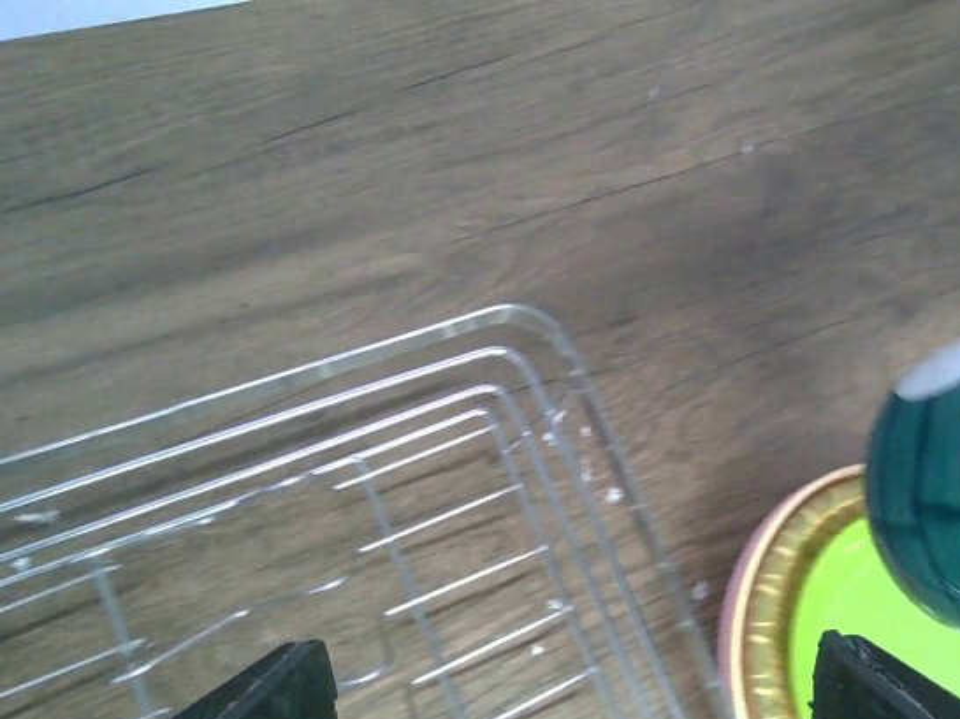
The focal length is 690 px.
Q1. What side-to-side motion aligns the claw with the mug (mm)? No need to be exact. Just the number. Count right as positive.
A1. +117

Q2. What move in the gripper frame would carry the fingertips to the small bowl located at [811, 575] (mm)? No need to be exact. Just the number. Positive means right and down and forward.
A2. [+114, +129, +194]

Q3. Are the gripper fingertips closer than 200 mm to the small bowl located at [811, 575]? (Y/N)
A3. N

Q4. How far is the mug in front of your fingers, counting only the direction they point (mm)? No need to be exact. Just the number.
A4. 107

